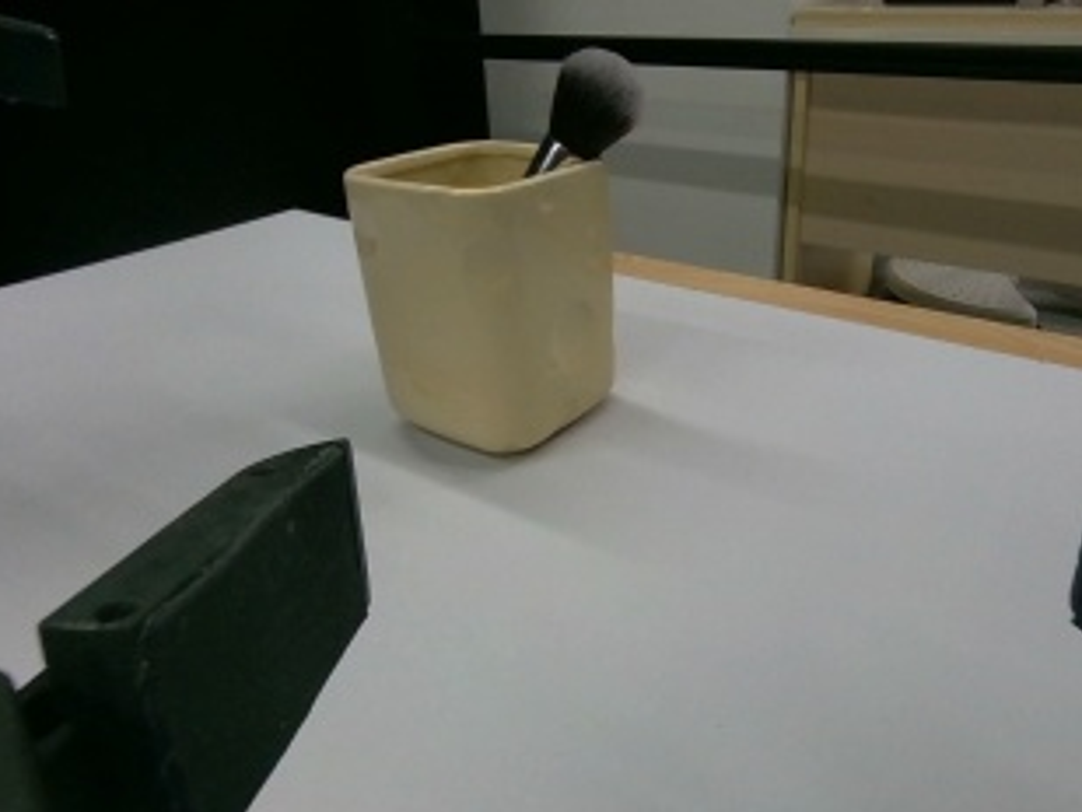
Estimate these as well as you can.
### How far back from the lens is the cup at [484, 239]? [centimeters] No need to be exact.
Approximately 26cm.

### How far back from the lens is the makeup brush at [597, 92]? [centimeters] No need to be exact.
Approximately 28cm.

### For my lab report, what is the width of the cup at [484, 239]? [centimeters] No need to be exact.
About 10cm across.

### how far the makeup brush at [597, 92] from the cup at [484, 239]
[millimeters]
Around 74mm.

